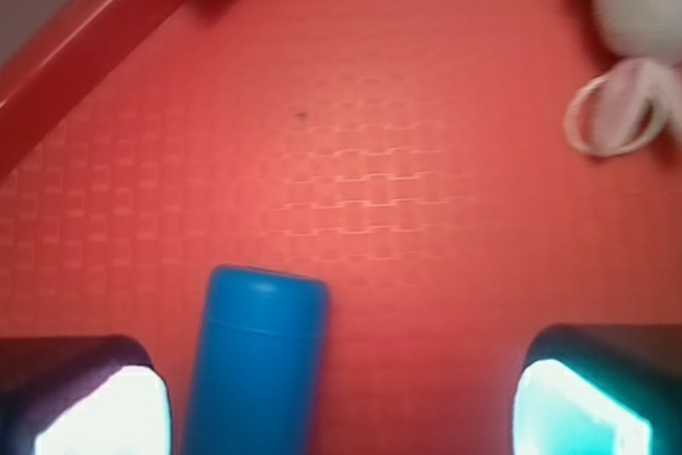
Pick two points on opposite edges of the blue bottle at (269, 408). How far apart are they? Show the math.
Real span ≈ 3.1 cm
Edge pixels: (191, 397), (312, 415)
Apparent span = √((312 − 191)² + (415 − 397)²) = 122 px
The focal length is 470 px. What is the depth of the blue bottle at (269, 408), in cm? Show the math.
Depth = focal length × real span / apparent span = 470 × 3.1 / 122 = 11.9 cm
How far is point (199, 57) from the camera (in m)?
0.159
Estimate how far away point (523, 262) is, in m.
0.146
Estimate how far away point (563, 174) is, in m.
0.149
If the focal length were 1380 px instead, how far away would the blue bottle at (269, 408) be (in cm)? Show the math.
Depth = focal length × real span / apparent span = 1380 × 3.1 / 122 = 35.1 cm
